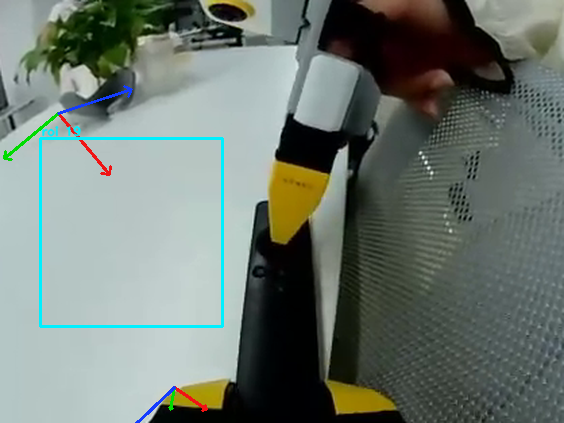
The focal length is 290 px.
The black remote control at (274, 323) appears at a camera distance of 13 cm.
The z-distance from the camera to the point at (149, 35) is 48 cm.
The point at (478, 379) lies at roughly 8 cm from the camera.
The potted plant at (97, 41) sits 44 cm from the camera.
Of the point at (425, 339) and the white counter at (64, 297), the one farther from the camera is the white counter at (64, 297).
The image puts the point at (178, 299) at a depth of 16 cm.
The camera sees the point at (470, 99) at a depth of 13 cm.
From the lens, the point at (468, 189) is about 13 cm away.
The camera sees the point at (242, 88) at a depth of 53 cm.
